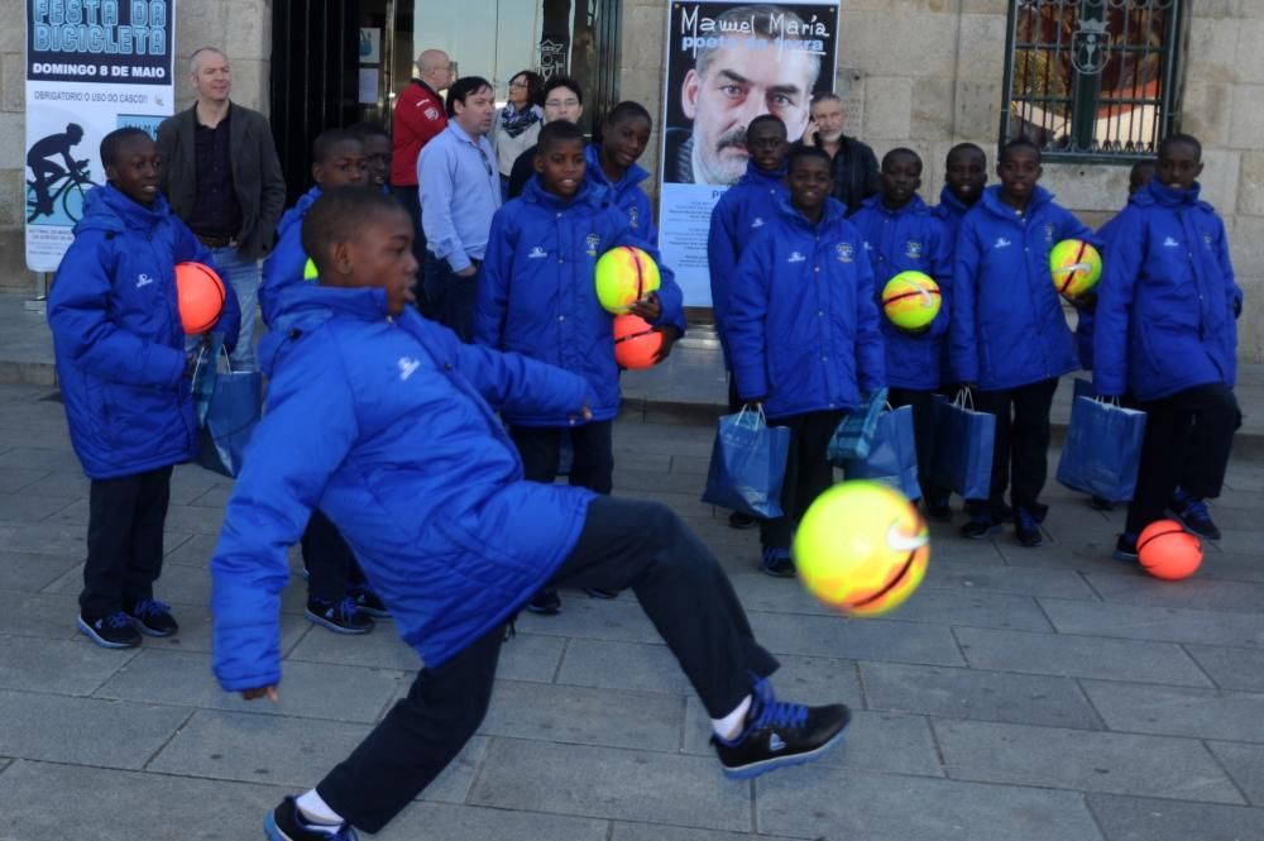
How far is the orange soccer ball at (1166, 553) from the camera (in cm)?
657.4
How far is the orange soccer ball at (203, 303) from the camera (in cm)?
539.8
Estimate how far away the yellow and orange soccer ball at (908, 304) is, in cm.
698.4
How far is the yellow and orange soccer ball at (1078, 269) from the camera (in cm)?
699.6
